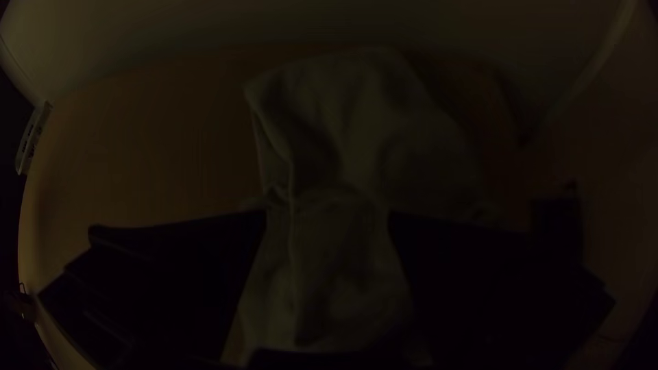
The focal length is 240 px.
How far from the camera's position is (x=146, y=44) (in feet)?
0.92

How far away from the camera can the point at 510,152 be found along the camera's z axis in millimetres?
179

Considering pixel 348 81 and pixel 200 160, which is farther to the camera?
pixel 200 160

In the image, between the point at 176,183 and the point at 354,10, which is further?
the point at 354,10

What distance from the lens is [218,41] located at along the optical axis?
0.29 metres

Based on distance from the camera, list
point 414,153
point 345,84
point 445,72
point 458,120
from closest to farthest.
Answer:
point 414,153
point 345,84
point 458,120
point 445,72

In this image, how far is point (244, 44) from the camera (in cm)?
29.4

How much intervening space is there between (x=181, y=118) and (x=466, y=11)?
34.7 cm

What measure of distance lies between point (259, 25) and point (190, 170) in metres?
0.20

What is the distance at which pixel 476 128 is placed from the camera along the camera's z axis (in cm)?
19.4

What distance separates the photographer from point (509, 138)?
0.612 feet

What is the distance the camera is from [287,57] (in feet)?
0.82

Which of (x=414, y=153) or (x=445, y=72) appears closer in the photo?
(x=414, y=153)

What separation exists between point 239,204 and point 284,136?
0.226 ft

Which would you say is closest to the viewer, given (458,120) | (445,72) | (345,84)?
(345,84)

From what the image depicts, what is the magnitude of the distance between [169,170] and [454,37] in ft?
1.17

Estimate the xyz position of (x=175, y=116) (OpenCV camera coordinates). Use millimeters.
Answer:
(-173, -46, 225)

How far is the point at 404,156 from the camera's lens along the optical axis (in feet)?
0.47

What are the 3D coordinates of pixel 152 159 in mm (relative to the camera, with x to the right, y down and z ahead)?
(-188, 3, 202)

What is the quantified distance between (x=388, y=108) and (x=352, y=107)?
0.03 metres

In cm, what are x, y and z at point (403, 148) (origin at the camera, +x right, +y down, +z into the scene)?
(4.8, -0.5, 14.6)

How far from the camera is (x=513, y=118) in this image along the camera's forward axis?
0.646 ft

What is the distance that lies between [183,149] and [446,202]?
0.765 feet
